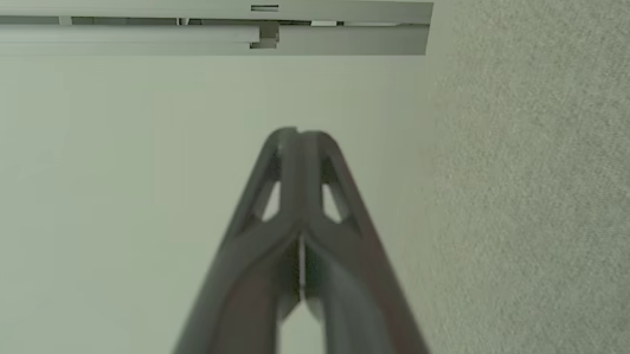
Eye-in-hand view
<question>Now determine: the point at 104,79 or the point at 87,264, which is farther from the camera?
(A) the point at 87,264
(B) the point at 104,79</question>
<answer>A</answer>
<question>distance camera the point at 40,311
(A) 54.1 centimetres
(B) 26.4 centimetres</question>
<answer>A</answer>
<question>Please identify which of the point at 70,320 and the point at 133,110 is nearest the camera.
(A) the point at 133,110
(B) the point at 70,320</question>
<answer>A</answer>
